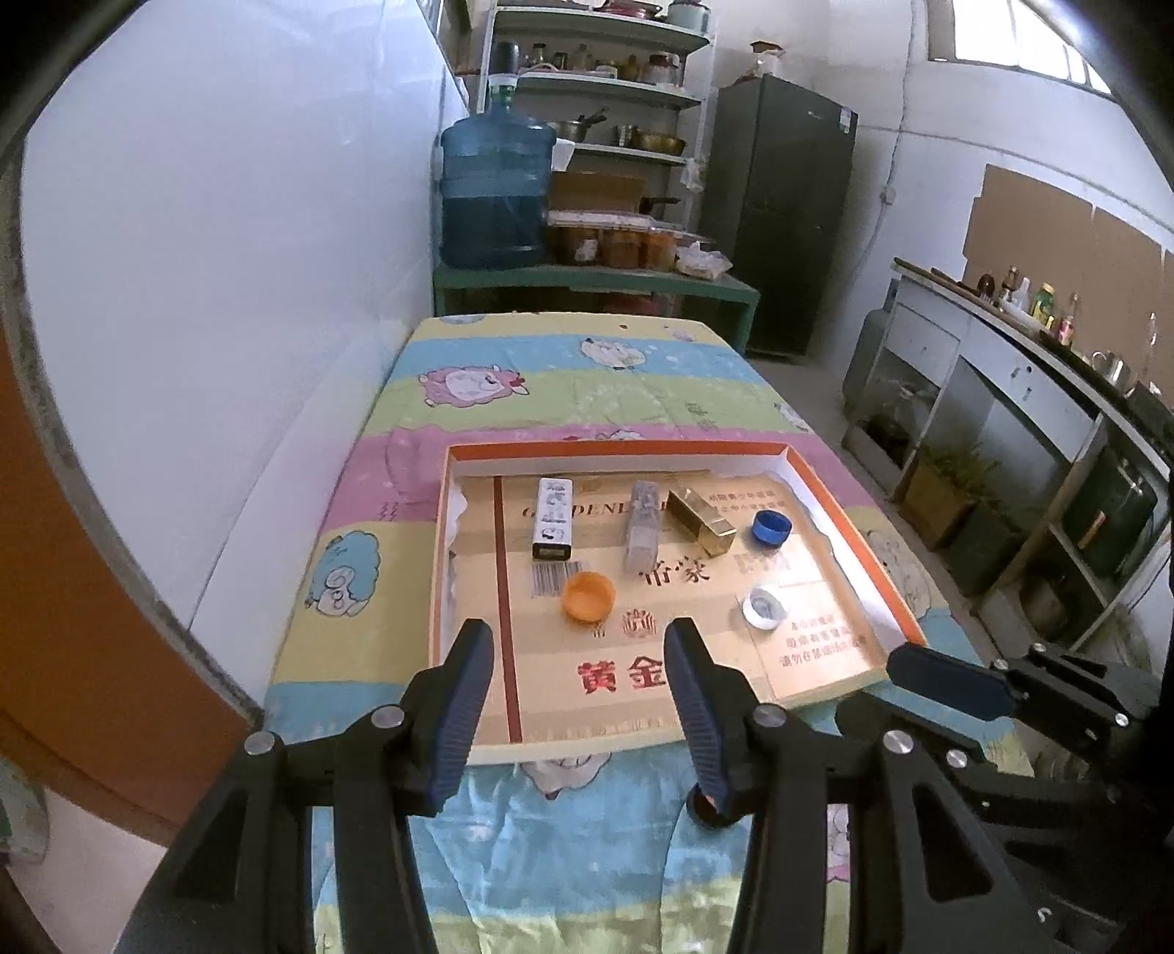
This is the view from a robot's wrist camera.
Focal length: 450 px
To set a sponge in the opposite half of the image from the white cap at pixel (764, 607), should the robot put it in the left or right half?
left
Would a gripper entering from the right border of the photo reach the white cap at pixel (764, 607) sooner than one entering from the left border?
yes
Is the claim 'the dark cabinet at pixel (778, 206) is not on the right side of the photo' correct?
no
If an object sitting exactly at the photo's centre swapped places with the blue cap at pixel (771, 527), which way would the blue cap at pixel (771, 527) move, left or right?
left
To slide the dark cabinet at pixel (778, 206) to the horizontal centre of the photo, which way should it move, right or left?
left
